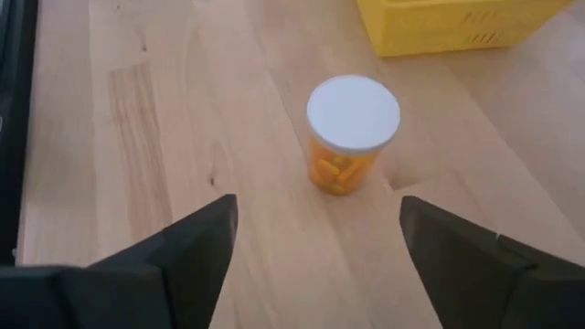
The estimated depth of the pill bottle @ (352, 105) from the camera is 14.8 centimetres.
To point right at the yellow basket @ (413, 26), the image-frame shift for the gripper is up.
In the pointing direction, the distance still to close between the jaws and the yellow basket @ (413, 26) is 14.1 centimetres.
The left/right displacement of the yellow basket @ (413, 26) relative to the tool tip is 7.8 centimetres right.
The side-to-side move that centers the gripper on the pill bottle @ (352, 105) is 1.9 centimetres right.
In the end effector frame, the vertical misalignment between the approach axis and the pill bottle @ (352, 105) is 3.1 centimetres up.
